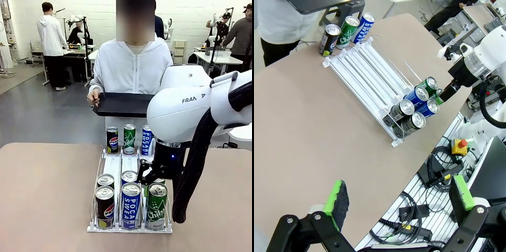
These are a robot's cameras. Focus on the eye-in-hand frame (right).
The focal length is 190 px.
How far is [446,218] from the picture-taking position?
2.688 feet

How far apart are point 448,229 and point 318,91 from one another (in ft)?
2.774

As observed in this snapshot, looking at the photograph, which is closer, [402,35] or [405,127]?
[405,127]

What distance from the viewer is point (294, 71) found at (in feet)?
1.835

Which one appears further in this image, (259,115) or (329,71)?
(329,71)

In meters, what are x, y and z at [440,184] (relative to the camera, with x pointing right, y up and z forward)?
(0.287, -0.277, 0.842)

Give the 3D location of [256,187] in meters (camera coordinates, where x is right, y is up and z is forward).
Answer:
(-0.326, -0.161, 0.409)

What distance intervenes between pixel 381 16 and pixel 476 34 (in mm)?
2016

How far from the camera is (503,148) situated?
1095 mm

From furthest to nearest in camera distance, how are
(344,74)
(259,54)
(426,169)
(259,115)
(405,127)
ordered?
(259,54) > (426,169) > (344,74) > (405,127) > (259,115)

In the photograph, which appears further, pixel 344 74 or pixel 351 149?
pixel 344 74

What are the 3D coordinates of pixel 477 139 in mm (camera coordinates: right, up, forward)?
(526, -71, 929)

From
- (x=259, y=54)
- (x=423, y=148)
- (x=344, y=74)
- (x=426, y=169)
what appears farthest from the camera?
(x=259, y=54)

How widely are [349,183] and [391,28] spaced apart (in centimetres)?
74.1

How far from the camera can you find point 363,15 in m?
0.616

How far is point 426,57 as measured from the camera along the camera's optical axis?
899 millimetres

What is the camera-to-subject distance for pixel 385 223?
67.2 cm

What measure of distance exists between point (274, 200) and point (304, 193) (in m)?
0.087

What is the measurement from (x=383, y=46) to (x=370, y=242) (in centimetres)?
80.0

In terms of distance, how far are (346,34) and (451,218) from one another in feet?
3.091

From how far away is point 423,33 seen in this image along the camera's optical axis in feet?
3.192

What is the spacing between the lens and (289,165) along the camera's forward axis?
0.472m

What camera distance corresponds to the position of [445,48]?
0.532 m
